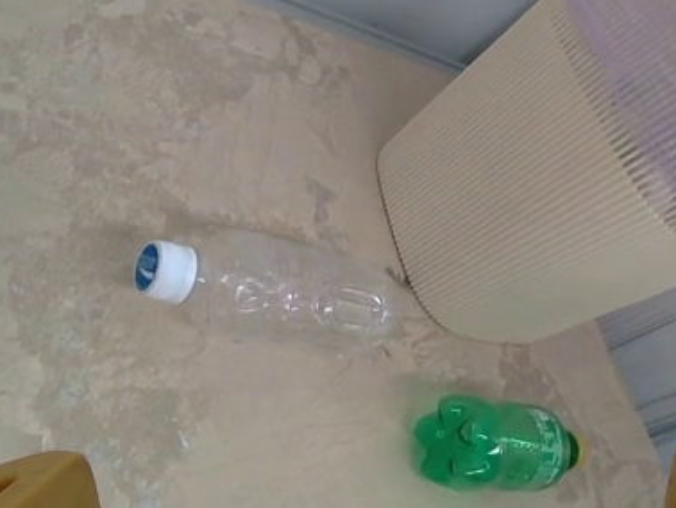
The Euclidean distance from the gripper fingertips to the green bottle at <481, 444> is 38 cm.
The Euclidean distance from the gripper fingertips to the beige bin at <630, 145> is 38 cm.
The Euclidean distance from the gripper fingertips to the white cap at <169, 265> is 28 cm.
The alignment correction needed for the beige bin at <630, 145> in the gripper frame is 16 cm right and 8 cm down.
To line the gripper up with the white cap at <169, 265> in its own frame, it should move 10 cm left and 10 cm down.
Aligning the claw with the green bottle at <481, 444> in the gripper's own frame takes 7 cm right and 25 cm down.
